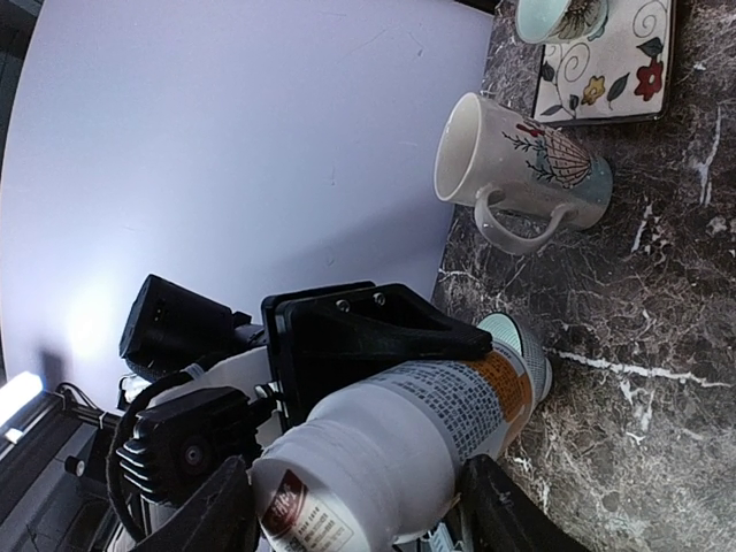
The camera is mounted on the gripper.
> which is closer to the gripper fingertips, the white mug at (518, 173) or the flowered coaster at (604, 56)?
The white mug
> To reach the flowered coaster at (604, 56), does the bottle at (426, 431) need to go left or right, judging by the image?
Right
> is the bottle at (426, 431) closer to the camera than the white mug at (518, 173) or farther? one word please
Closer
